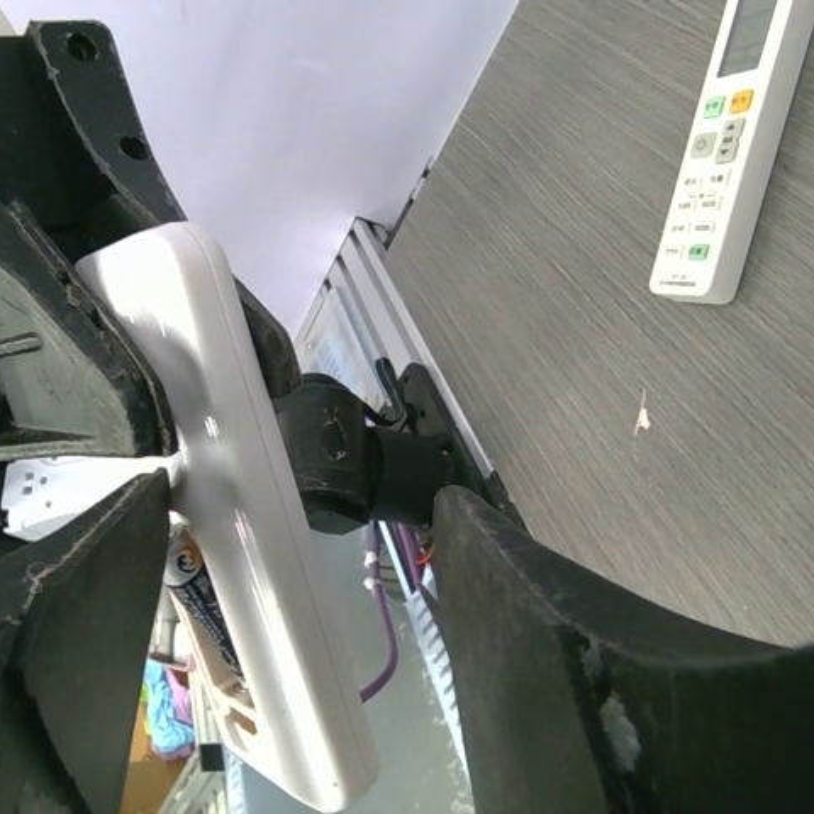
- Okay so which is closer to the fingers, the dark battery or the remote control?
- The dark battery
